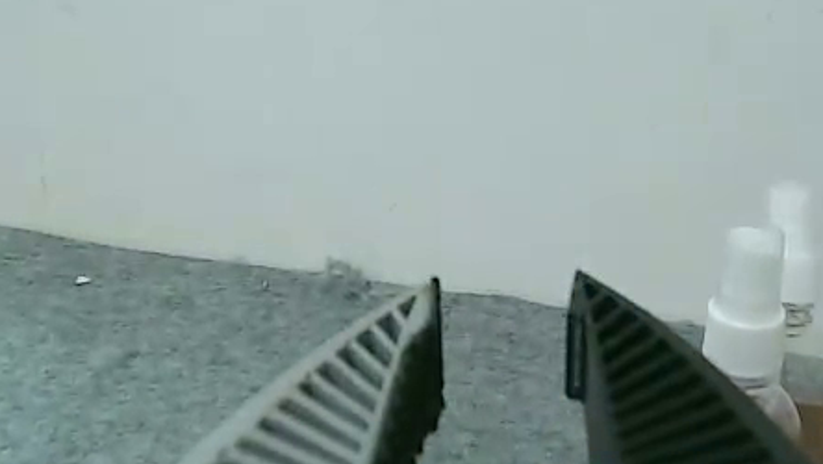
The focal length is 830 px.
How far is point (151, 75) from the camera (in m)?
0.515
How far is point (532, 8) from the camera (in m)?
0.463
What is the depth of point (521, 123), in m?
0.483
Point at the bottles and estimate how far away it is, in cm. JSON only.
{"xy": [747, 303], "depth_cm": 23.8}
